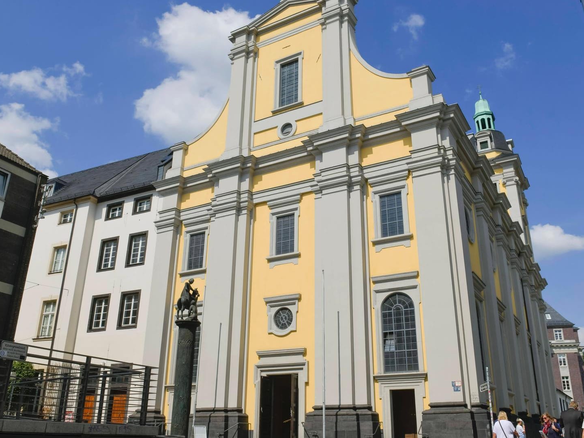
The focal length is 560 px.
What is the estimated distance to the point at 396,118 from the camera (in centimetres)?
2085

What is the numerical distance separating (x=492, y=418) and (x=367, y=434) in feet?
12.9

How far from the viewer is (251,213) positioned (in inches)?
929

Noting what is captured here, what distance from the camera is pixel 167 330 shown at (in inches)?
930

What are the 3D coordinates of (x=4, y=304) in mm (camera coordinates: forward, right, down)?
(20076, -10229, 3036)

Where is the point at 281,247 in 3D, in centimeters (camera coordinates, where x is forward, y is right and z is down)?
(2237, -43, 116)

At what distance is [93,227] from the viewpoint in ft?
99.2

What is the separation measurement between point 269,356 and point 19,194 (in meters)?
11.4

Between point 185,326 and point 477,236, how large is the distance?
13.7m

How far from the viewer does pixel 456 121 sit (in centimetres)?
2086

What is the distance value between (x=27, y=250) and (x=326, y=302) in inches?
451

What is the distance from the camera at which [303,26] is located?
84.0 ft

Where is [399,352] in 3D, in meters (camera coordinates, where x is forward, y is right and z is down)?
(18.54, 3.62, 4.47)

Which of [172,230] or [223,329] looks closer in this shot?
[223,329]

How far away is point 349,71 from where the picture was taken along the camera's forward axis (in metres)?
23.5

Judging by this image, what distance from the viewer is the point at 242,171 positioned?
2415cm

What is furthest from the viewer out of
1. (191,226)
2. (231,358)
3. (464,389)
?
(191,226)

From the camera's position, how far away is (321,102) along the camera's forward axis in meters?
23.5

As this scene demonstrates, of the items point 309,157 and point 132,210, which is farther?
point 132,210

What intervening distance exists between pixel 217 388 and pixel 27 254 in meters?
8.77

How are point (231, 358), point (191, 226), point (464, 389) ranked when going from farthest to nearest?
point (191, 226) → point (231, 358) → point (464, 389)

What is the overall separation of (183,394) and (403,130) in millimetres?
12607
